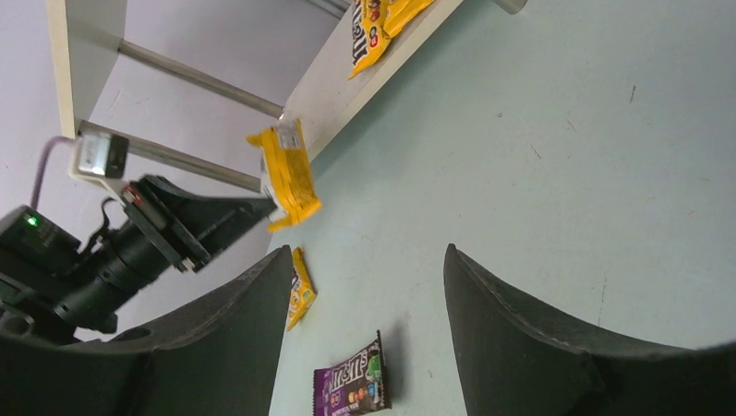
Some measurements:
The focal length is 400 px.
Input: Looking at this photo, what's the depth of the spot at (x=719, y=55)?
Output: about 19.5 cm
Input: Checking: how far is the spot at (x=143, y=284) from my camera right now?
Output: about 37.3 cm
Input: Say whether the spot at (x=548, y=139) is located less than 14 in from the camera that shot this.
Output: yes
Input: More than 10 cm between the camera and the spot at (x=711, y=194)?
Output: yes
